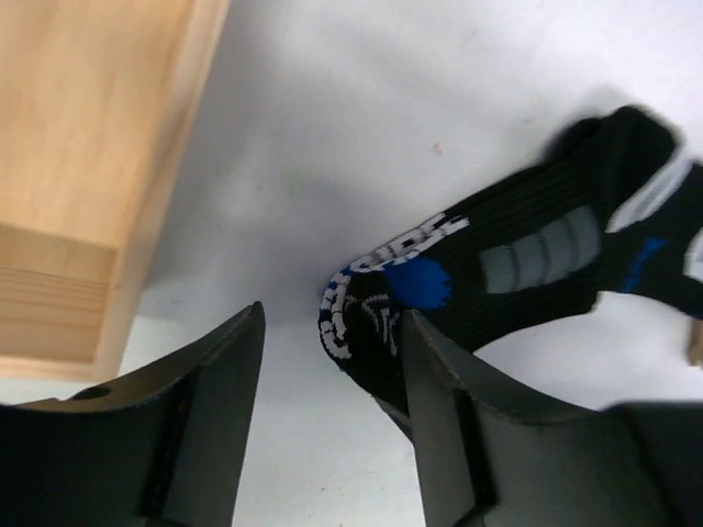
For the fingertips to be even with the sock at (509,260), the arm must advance 1.9 in.
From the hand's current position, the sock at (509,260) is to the right.
